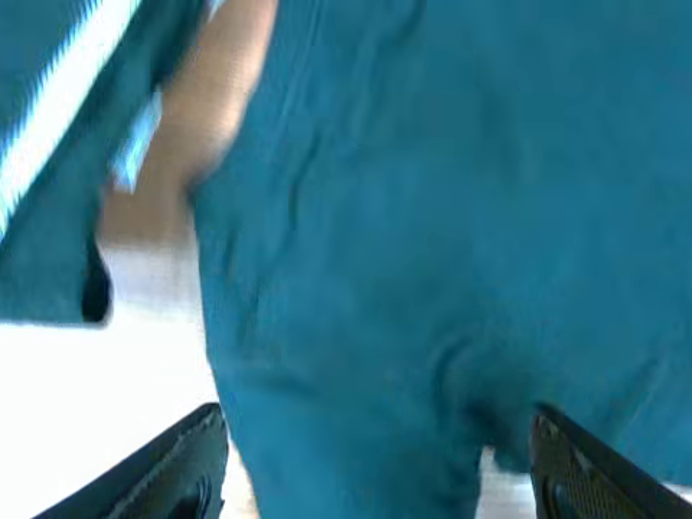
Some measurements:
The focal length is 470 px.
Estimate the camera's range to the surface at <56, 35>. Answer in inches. Roughly 6.2 in.
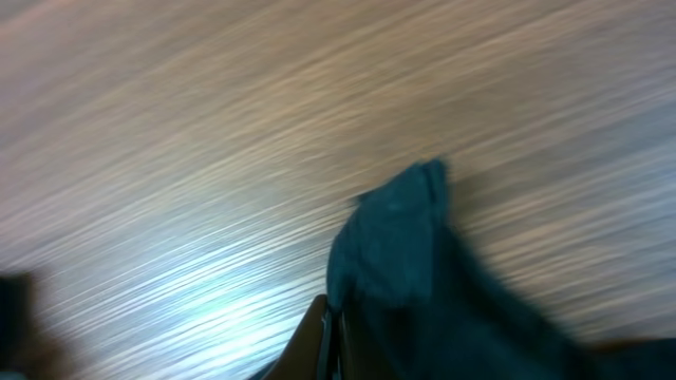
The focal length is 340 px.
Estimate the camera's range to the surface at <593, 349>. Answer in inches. Roughly 4.3 in.
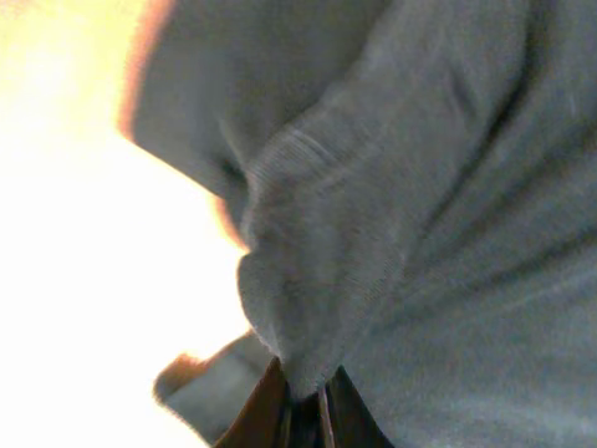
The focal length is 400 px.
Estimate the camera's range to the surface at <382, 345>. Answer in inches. Roughly 8.1 in.
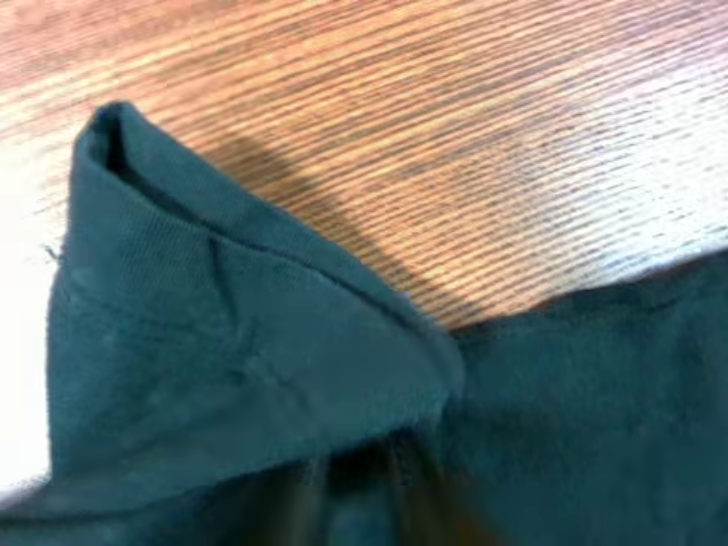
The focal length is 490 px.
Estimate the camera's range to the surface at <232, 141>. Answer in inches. Roughly 4.5 in.
